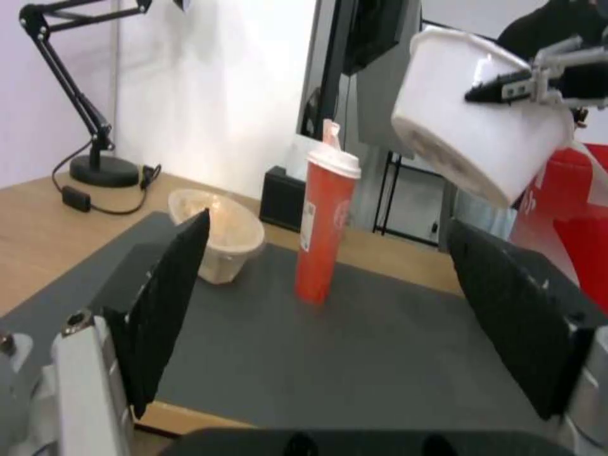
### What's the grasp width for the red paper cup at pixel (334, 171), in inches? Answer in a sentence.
Width-wise, the red paper cup at pixel (334, 171) comes in at 2.6 in.

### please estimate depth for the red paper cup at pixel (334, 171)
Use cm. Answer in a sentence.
The distance between the lens and the red paper cup at pixel (334, 171) is 43.9 cm.

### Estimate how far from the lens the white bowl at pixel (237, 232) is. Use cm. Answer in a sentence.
The white bowl at pixel (237, 232) has a depth from the camera of 55.0 cm.

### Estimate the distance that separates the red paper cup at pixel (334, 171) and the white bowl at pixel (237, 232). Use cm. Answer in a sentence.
The direct distance between the red paper cup at pixel (334, 171) and the white bowl at pixel (237, 232) works out to 20.7 cm.

